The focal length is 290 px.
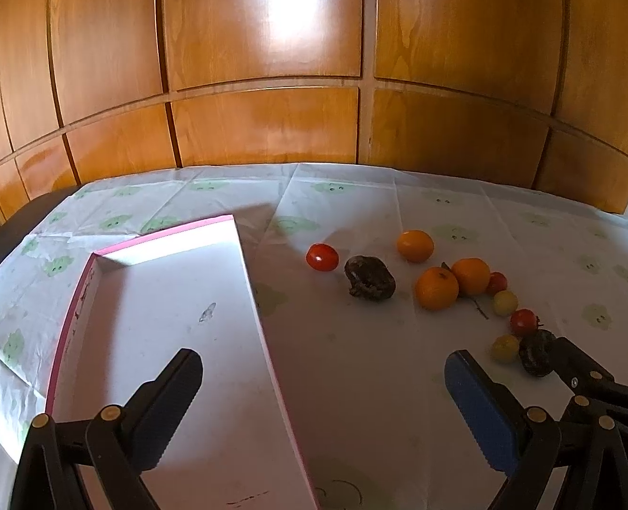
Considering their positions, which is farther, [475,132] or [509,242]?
[475,132]

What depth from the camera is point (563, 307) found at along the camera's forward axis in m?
0.235

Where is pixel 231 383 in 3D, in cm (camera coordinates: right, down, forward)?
(-5.9, 9.1, 18.6)

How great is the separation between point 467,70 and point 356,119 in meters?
0.222

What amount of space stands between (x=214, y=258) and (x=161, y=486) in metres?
0.225

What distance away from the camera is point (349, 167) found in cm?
48.5

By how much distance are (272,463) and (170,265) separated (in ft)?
0.746

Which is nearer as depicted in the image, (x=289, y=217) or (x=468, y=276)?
(x=468, y=276)

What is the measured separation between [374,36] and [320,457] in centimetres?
53.5

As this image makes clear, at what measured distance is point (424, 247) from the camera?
0.282m

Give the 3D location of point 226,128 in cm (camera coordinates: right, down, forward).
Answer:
(-16.5, -24.0, 49.4)

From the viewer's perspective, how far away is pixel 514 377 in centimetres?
18.0

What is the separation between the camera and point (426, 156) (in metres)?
0.484

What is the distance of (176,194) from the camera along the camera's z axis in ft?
1.399

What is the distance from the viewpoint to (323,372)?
0.196m

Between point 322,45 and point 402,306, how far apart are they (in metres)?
0.419

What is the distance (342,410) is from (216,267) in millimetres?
186

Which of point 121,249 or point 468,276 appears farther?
point 121,249

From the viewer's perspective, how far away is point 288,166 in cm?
49.1

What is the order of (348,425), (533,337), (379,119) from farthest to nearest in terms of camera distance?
1. (379,119)
2. (533,337)
3. (348,425)

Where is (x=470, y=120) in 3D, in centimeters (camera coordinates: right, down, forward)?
(27.7, -24.4, 42.3)

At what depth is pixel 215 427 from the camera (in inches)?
6.25

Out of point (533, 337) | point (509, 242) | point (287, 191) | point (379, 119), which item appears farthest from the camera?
point (379, 119)
